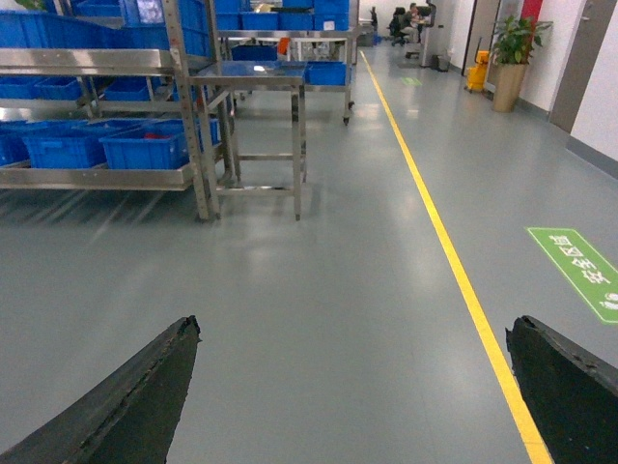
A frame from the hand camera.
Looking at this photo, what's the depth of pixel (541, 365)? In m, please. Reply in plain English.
Approximately 0.09 m.
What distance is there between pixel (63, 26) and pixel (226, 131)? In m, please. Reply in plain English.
I'd say 1.01 m.
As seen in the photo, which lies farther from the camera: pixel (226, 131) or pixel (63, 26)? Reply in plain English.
Pixel (226, 131), I'd say.
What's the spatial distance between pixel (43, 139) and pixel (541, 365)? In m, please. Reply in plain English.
Around 2.40 m, point to point.
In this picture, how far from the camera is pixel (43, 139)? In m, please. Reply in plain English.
Roughly 1.95 m from the viewpoint.
